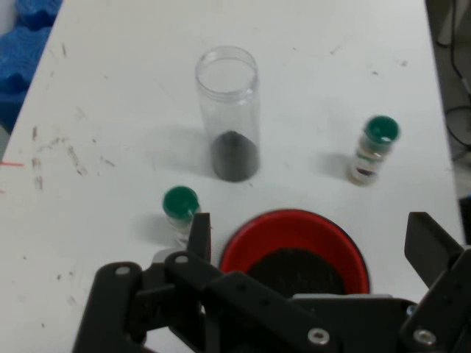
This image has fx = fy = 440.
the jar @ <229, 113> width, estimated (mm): 59
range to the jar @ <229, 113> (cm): 44.3
